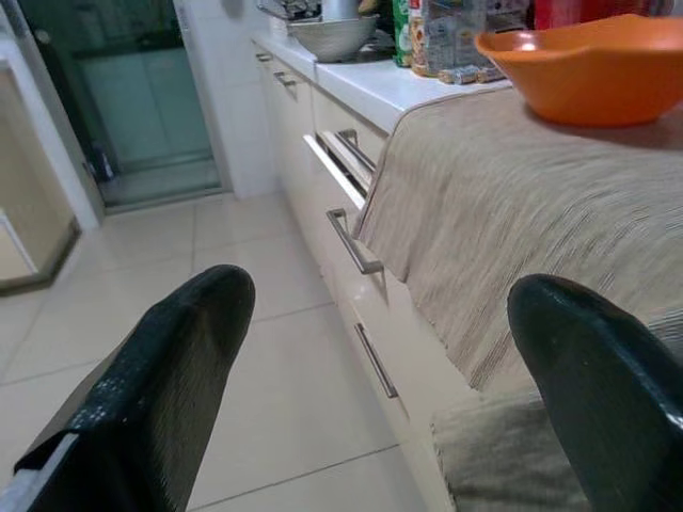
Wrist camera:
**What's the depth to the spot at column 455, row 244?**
31.7cm

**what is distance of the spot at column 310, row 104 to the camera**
90.6cm

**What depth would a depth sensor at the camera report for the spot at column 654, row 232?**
19.1cm

